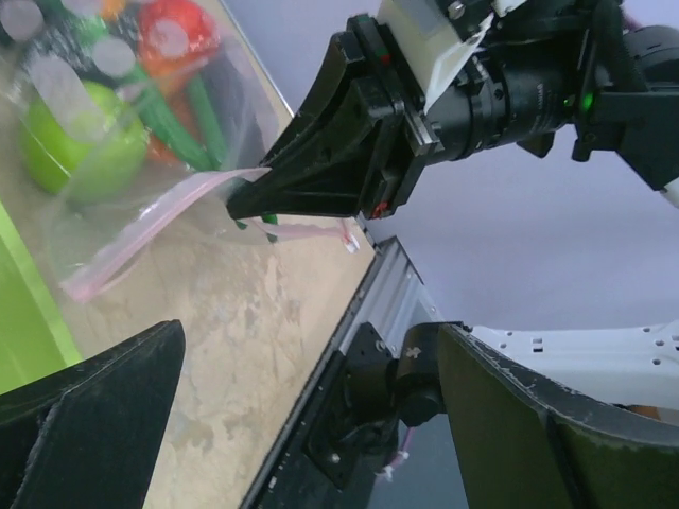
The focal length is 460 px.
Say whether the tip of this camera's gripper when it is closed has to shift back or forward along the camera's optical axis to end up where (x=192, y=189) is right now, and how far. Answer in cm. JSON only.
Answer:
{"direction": "forward", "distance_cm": 7.8}

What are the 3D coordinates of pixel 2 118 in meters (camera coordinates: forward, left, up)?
(0.319, 0.241, 0.097)

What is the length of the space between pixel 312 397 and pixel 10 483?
0.425 meters

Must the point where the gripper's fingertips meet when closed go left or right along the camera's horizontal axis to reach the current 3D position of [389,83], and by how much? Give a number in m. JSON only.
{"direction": "right", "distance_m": 0.033}

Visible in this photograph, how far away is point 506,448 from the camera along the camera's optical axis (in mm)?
89

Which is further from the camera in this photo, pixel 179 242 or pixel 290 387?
pixel 290 387

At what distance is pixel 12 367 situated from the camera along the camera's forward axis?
0.243 meters

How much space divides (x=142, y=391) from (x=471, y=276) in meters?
0.674

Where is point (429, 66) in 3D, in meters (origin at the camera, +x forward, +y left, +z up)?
(0.200, -0.039, 0.082)

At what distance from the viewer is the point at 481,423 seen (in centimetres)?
10.4

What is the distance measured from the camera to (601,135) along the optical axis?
0.247 metres

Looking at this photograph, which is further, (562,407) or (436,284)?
(436,284)

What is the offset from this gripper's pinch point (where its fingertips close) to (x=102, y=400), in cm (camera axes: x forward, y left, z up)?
(-5.3, 4.0, -0.6)

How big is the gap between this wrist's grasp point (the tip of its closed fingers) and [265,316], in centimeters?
32.6

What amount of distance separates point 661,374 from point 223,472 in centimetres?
35.5

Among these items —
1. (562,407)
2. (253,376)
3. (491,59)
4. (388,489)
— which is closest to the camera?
(562,407)

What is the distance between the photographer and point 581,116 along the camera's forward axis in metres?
0.247

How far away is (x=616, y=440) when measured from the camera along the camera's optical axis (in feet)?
0.195

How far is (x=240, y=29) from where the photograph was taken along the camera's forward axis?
64.9cm

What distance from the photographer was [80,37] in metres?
0.294

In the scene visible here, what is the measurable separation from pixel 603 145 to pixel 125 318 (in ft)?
1.114

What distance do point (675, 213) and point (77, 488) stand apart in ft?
2.281

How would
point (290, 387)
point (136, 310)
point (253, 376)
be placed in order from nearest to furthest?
1. point (136, 310)
2. point (253, 376)
3. point (290, 387)

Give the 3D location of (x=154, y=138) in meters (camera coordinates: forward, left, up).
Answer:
(0.324, 0.133, 0.083)

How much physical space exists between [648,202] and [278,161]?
0.541 meters

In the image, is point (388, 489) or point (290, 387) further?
point (388, 489)

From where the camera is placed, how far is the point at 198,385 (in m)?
0.377
